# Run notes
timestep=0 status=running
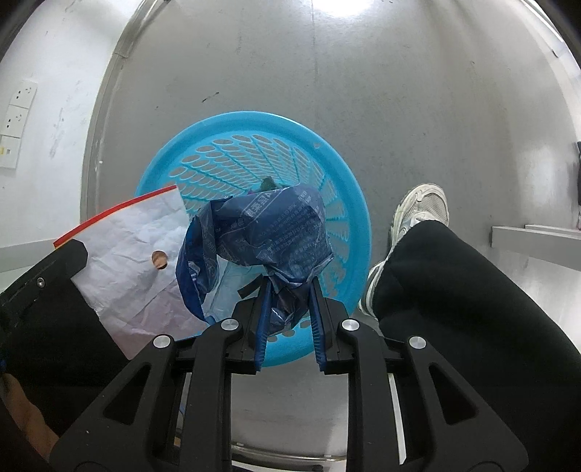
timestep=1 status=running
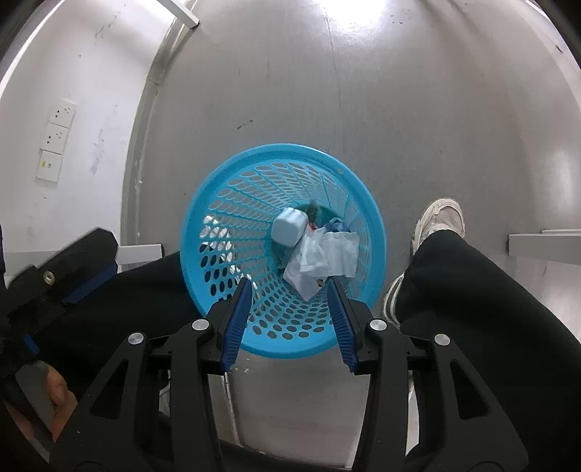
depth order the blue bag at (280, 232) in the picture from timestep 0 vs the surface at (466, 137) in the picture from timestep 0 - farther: the surface at (466, 137) in the picture from timestep 0
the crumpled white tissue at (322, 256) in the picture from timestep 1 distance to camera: 37.8 cm
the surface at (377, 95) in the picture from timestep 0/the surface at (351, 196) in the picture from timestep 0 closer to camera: the surface at (351, 196) in the picture from timestep 0
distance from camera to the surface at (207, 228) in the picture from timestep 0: 10.9 cm
